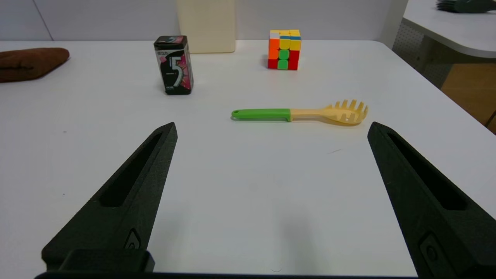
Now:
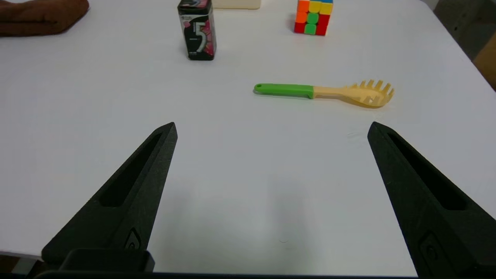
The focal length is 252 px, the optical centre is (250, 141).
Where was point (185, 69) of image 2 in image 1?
[161, 103]
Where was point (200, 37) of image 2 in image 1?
[176, 71]
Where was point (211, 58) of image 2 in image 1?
[188, 92]
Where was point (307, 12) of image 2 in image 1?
[279, 49]
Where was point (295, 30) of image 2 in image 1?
[269, 66]
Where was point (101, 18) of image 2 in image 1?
[80, 65]
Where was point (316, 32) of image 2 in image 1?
[288, 67]
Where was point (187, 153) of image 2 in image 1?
hidden
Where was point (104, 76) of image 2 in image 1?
[77, 113]
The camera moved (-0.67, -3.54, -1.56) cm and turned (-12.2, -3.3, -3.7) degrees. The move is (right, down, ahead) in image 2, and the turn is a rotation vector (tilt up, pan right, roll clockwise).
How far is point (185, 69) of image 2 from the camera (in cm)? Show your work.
Match in image 1: (161, 103)
Lens distortion: small
Corrected for the turn = (161, 103) rotated by (12.2, 3.3, 3.7) degrees = (177, 41)
Disparity in y = 41 - 69 = -28 px
Pixels from centre = 41 - 141 = -100 px
Depth = (focal length × move down - pixels from centre × move ahead) / disparity = (252 × (-3.54) - (-100) × (-1.56)) / (-28) = (-892.08 - 156) / (-28) = -1048.08 / (-28) = 37.4 cm
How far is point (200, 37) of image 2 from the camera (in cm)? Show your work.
Match in image 1: (176, 71)
Lens distortion: small
Corrected for the turn = (176, 71) rotated by (12.2, 3.3, 3.7) degrees = (192, 6)
Disparity in y = 6 - 37 = -31 px
Pixels from centre = 6 - 141 = -135 px
Depth = (focal length × move down - pixels from centre × move ahead) / disparity = (252 × (-3.54) - (-135) × (-1.56)) / (-31) = (-892.08 - 210.6) / (-31) = -1102.68 / (-31) = 35.6 cm
